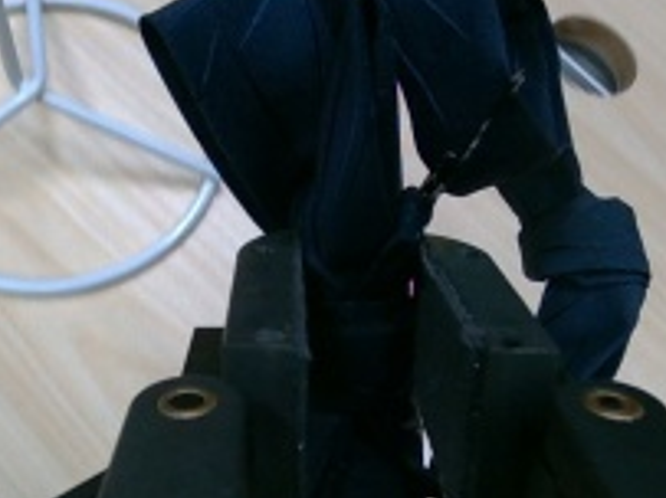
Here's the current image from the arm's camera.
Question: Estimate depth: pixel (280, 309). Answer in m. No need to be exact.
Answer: It's about 0.08 m away.

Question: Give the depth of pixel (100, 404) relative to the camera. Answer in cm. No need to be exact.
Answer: 24 cm, roughly.

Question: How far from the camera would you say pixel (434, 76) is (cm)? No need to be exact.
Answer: It's roughly 10 cm from the lens.

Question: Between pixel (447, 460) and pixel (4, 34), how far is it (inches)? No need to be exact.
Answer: Best guess: 8 in.

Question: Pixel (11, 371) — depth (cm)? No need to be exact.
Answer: It's roughly 24 cm from the lens.

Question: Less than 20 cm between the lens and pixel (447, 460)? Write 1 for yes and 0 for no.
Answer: 1

